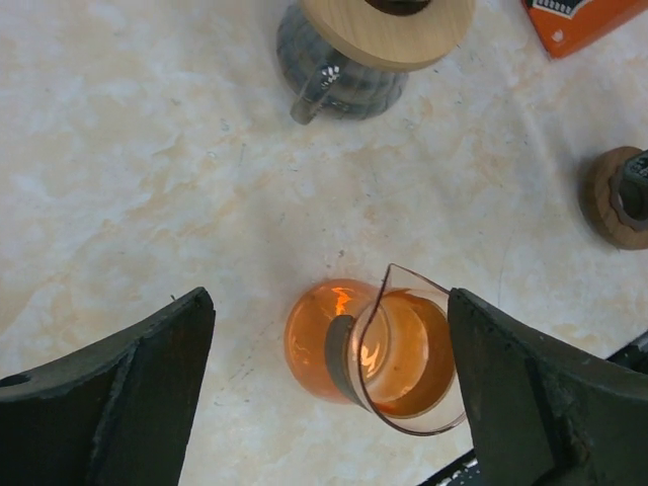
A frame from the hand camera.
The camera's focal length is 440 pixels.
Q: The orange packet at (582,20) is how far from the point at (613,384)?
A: approx. 433 mm
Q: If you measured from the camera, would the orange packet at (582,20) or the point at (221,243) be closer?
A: the point at (221,243)
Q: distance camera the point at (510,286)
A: approx. 383 mm
